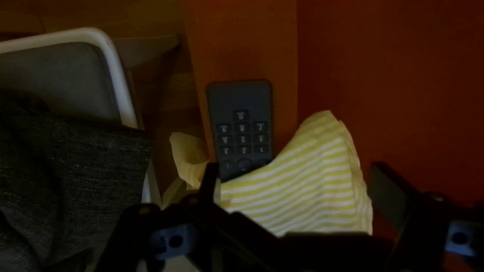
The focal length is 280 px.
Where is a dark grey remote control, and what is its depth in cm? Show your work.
Position in the image: (239, 99)
Edge pixels: (212, 133), (271, 124)
Size in pixels = √((271 - 212)² + (133 - 124)²) = 60 px
Physical size ≈ 4.4 cm
Distance = focal length × physical size / size in pixels = 280 × 4.4 / 60 = 20.5 cm
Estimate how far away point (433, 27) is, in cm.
37.4
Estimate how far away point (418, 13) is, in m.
0.369
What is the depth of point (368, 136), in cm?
44.0
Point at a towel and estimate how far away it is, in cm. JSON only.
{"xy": [301, 195], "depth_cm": 24.2}
